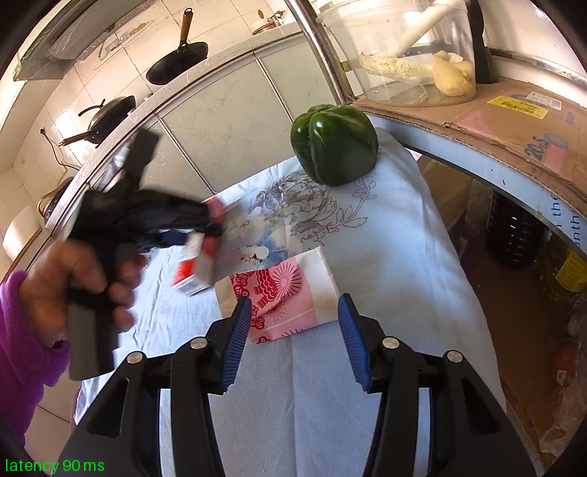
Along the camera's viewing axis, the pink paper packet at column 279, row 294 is 14.9 centimetres out.
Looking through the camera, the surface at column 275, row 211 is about 26.2 centimetres away.
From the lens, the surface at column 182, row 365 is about 6.3 centimetres away.
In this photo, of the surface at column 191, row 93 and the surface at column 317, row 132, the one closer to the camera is the surface at column 317, row 132.
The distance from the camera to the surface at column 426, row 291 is 12.3 centimetres.
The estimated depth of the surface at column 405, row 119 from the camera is 22.0 centimetres.
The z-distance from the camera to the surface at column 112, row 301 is 12.8 centimetres.
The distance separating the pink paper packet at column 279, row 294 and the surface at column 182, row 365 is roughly 9.0 centimetres.
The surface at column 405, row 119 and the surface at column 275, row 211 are 19.7 centimetres apart.
